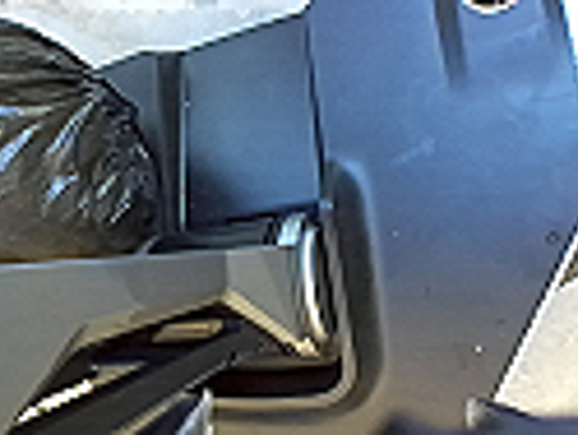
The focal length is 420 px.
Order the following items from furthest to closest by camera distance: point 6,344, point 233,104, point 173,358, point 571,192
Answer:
point 233,104 → point 571,192 → point 173,358 → point 6,344

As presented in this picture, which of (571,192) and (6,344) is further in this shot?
(571,192)

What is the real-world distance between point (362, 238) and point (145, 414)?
0.254 m

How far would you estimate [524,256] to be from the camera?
359mm

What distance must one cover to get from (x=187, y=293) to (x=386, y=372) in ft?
0.740

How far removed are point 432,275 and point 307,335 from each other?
125mm

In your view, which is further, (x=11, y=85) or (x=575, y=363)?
(x=575, y=363)

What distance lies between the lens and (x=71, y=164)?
31.4 centimetres

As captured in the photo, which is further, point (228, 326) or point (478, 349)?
point (478, 349)

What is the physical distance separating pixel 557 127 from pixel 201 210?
0.363m

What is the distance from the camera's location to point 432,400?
1.188 ft

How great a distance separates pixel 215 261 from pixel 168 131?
0.287 meters

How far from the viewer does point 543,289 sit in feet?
1.157

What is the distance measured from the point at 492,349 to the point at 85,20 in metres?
0.908

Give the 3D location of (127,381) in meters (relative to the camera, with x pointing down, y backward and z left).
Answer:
(0.074, -0.186, 0.073)

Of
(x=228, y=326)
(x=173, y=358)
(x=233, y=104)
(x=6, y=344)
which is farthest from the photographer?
(x=233, y=104)

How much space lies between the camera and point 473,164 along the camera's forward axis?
0.377m

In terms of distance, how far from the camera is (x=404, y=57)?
0.401 m

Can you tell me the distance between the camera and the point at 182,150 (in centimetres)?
50.5

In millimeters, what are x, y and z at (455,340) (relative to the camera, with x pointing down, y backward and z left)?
(106, -365, -144)

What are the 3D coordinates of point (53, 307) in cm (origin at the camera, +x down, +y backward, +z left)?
(3.5, -16.0, 9.1)

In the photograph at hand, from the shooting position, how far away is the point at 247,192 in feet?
1.541

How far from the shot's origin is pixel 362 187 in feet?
1.299
